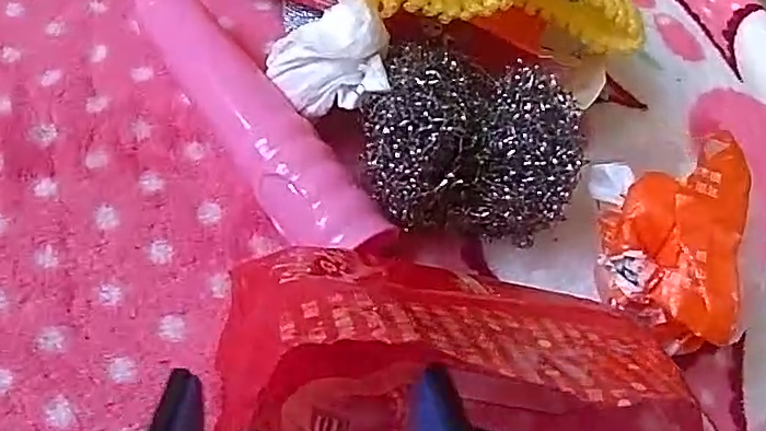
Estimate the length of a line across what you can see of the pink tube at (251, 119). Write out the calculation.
Real size ~ 2.1 cm
Edges: (221, 145), (283, 94)
Size in pixels = sqrt((283 - 221)**2 + (145 - 94)**2) = 80 px
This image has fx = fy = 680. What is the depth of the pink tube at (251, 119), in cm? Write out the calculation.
Distance = focal length * real size / size in pixels = 680 * 2.1 / 80 = 17.9 cm
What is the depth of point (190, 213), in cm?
17.6
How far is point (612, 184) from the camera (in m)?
0.175
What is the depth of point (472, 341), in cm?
11.1
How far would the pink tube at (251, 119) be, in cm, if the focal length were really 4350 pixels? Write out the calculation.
Distance = focal length * real size / size in pixels = 4350 * 2.1 / 80 = 114.2 cm
